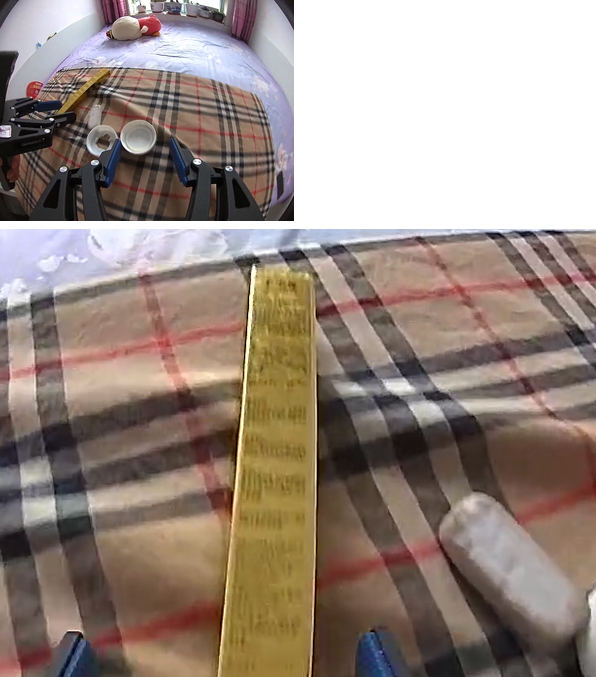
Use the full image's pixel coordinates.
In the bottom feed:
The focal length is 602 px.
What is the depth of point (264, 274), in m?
0.164
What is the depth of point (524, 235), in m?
0.207
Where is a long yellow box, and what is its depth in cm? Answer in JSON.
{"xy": [268, 574], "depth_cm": 12.0}
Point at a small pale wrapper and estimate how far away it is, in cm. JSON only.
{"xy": [506, 566], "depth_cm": 12.8}
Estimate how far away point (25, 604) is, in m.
0.133
